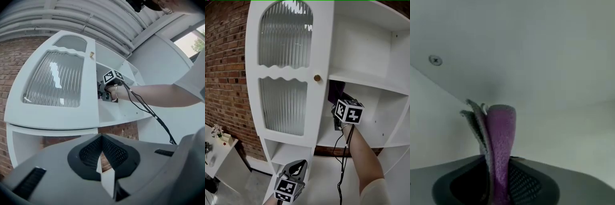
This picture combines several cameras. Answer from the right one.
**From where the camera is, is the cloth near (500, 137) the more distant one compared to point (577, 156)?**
No.

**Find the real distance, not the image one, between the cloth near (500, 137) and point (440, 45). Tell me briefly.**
A straight line from the cloth near (500, 137) to point (440, 45) would be 0.109m long.

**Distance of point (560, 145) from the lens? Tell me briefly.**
Point (560, 145) has a depth from the camera of 0.168m.

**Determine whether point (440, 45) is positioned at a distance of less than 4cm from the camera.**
No.

